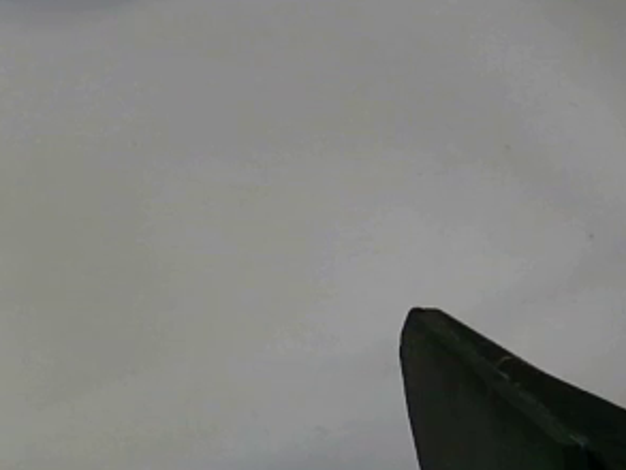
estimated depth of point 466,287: 40.8 centimeters
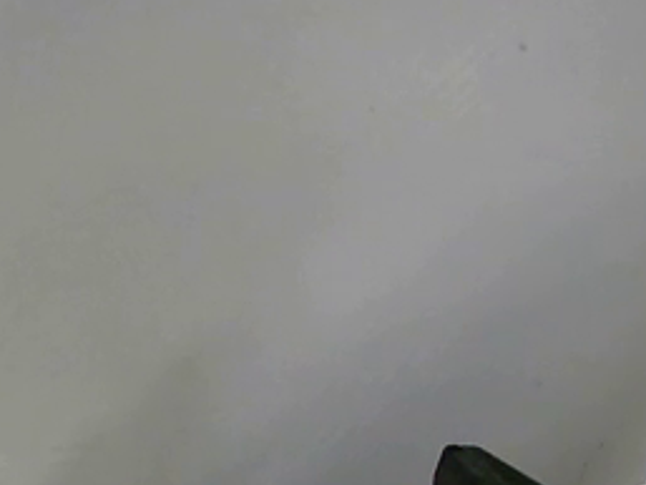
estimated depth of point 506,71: 34.7 centimeters
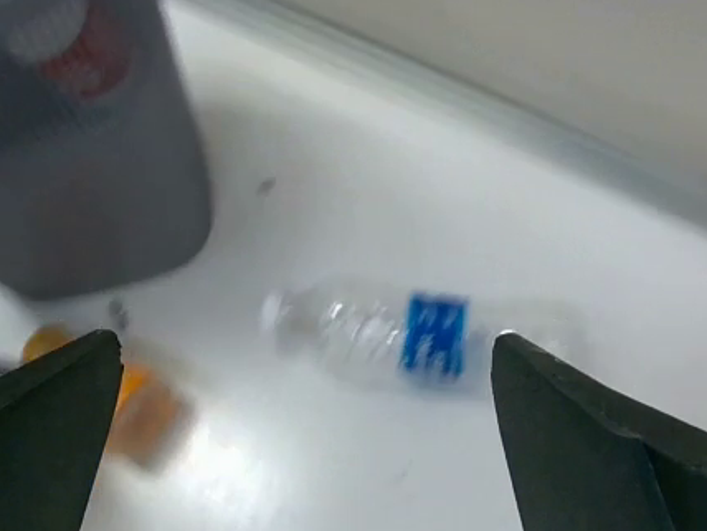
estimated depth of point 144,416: 44.9 centimeters
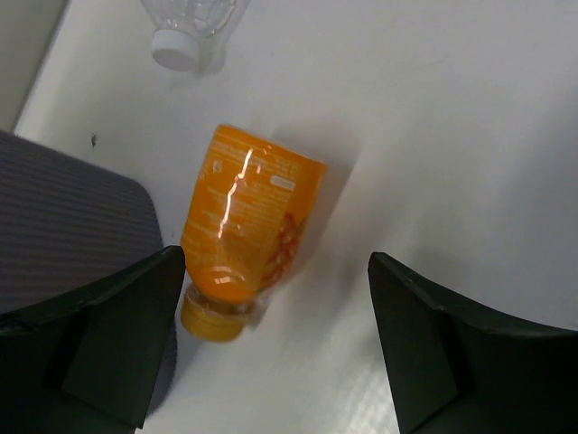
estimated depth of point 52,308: 8.1 centimeters
